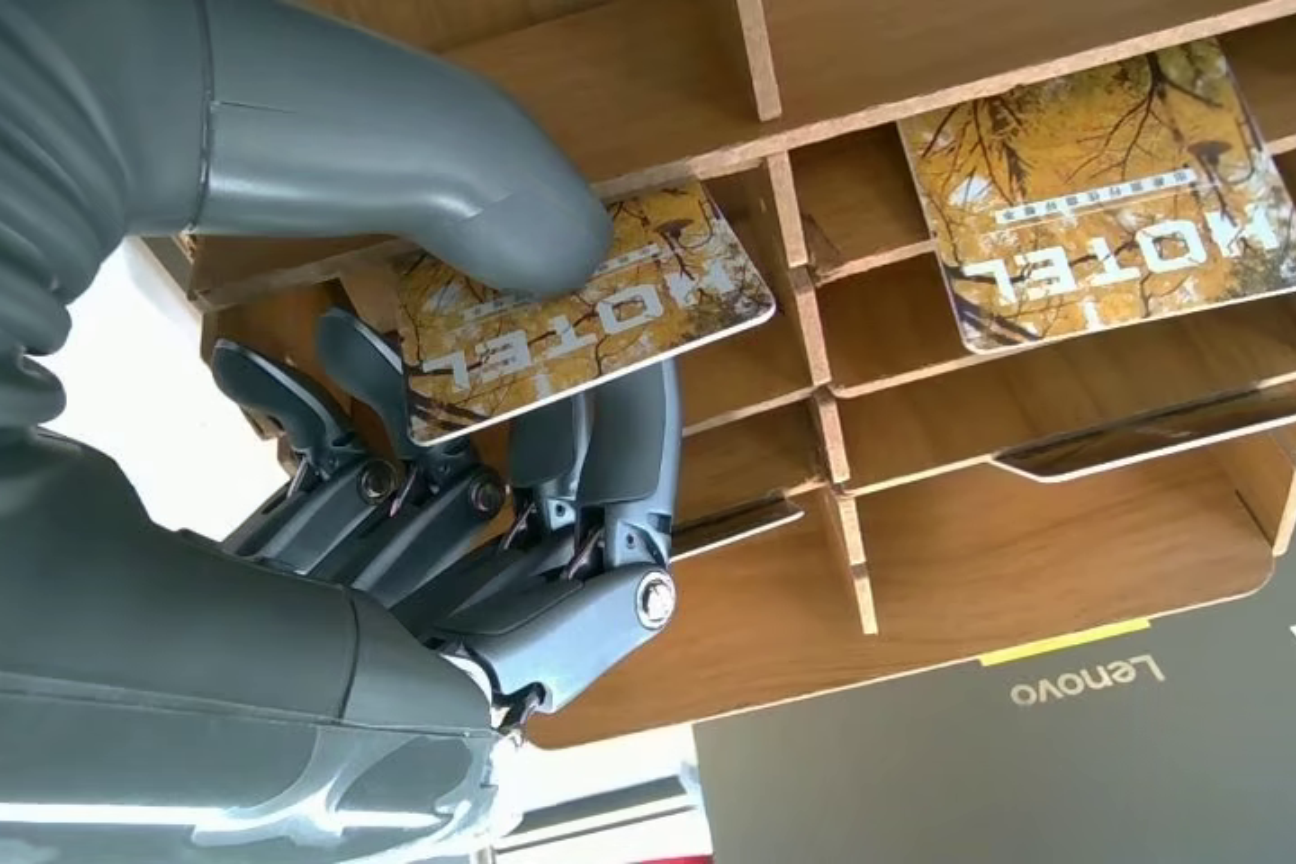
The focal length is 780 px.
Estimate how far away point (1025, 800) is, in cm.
30.5
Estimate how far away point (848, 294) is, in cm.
14.8
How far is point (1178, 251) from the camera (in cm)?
12.4
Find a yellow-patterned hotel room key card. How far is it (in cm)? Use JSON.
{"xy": [1106, 197], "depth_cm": 12.6}
